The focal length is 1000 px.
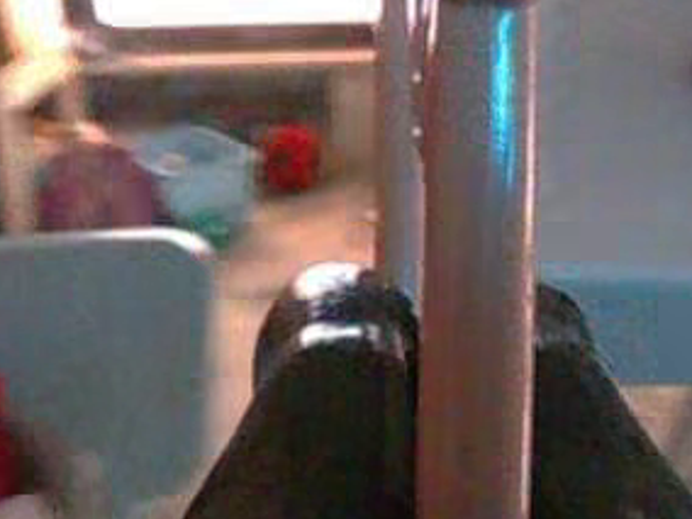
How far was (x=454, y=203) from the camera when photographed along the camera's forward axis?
6.1 cm

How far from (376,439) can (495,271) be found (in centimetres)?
1.4

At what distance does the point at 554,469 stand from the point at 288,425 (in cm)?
1.8

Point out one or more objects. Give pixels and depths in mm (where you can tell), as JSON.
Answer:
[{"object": "thin rod", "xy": [473, 288], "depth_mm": 60}, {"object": "hanger", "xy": [481, 237]}]

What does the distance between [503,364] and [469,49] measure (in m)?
0.02

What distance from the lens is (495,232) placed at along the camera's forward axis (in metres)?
0.06

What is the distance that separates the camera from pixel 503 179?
0.06m

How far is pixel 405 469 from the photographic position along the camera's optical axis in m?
0.06

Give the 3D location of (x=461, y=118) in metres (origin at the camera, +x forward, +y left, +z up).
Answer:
(0.061, -0.007, 0.009)

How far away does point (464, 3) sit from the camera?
0.06 meters

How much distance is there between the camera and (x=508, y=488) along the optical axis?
59 mm

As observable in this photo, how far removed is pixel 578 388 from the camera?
70mm

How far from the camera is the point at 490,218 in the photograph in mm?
60

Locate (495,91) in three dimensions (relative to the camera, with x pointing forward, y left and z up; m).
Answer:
(0.060, -0.009, 0.010)
